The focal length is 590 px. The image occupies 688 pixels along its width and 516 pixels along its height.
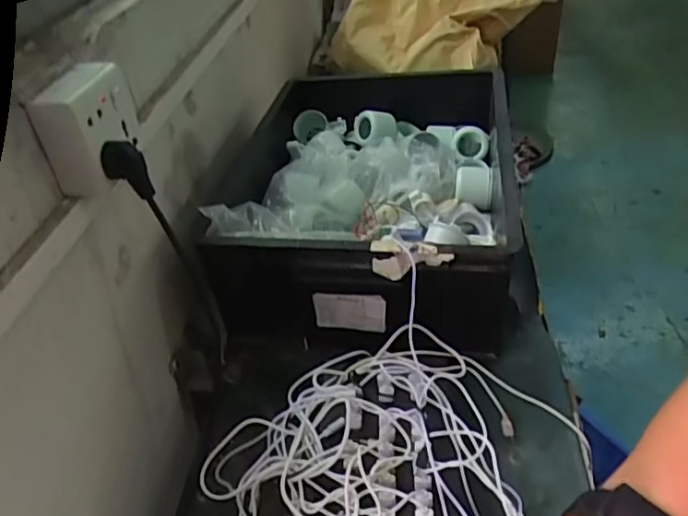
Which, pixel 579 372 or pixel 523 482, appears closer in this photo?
pixel 523 482

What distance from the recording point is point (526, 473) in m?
0.585

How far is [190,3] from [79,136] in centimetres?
42.0

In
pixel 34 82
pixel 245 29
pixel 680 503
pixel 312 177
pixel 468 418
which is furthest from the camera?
pixel 245 29

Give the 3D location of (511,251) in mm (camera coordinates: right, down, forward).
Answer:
(160, -7, 561)

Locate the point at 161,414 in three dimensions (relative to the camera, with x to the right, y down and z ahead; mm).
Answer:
(-210, 180, 678)

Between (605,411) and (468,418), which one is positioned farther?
(605,411)

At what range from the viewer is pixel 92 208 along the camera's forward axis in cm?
51.5

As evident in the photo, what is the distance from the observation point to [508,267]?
0.584 meters

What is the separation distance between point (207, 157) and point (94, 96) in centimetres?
35.1

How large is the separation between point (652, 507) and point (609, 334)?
1.438 meters

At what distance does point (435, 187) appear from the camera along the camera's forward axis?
789 mm

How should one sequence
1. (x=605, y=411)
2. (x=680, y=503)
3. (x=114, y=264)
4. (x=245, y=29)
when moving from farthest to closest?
(x=605, y=411) > (x=245, y=29) > (x=114, y=264) > (x=680, y=503)

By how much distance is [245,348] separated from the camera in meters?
0.721

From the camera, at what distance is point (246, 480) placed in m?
0.523

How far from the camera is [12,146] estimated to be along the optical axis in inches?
17.81

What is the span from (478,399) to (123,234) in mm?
404

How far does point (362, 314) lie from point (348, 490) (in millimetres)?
233

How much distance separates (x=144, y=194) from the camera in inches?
20.72

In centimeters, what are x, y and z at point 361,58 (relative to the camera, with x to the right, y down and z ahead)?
(3.8, -44.3, 130.2)

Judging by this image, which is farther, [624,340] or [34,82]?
[624,340]

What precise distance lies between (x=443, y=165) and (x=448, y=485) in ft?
1.519

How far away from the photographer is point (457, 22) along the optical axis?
113.4 cm
